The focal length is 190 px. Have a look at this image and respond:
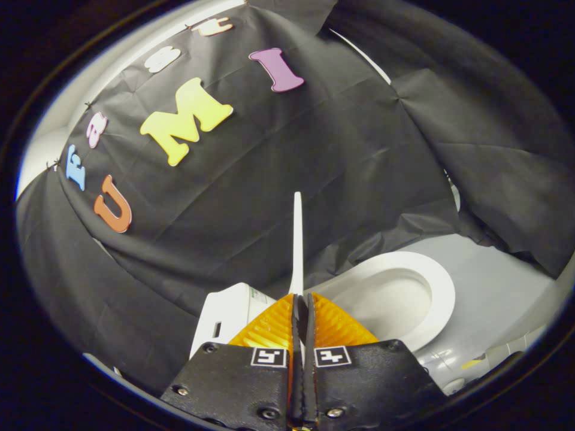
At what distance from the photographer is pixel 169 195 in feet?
2.730

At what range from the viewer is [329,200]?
3.115 feet

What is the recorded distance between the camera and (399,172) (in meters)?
0.836

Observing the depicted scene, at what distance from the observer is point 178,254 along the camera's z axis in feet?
3.289

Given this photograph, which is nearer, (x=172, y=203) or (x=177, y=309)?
(x=172, y=203)

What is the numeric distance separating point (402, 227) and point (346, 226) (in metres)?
0.340

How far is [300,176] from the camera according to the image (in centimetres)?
87.9

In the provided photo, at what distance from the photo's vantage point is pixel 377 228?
1.027m

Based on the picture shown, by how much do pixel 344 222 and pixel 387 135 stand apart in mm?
575

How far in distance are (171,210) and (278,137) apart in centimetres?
67.2

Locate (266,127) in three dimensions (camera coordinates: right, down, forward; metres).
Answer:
(-0.100, -0.438, 0.753)

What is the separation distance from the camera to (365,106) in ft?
2.234

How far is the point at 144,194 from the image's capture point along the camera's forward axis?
80.3cm

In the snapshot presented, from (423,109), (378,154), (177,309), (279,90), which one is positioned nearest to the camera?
(423,109)

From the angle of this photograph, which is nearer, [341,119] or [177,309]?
[341,119]

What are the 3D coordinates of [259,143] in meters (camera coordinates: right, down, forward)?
(-0.127, -0.358, 0.786)

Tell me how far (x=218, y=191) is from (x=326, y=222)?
0.578m
